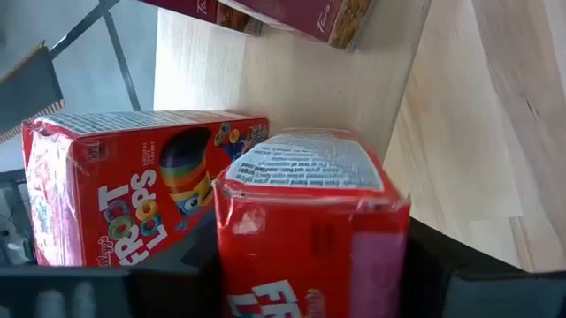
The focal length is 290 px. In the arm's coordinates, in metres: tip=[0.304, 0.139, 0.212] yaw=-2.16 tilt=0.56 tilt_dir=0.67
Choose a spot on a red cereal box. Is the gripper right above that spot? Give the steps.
Red cereal box: pixel (313, 208)
Where the gripper would land: (406, 145)
Gap right in the picture: about 0.022 m (as if seen from straight overhead; perspective puts the point's pixel left of the landing spot)
Gap up in the picture: about 0.018 m (as if seen from straight overhead; perspective puts the point's pixel below the landing spot)
Picture right, in the arm's axes = (cos(yaw), sin(yaw)) = (cos(-2.16), sin(-2.16)) = (-0.556, -0.831)
Picture up, in the arm's axes = (-sin(yaw), cos(yaw)) = (0.831, -0.556)
Move = gap right * picture right + gap up * picture up = 0.022 * (-0.556, -0.831) + 0.018 * (0.831, -0.556) = (0.003, -0.028) m
Goal = tip + move = (0.304, 0.139) + (0.003, -0.028) = (0.307, 0.111) m
Distance to move = sqrt(0.003^2 + (-0.028)^2) = 0.028 m
Lined up (within 0.02 m)? 0.028 >= 0.02, so no
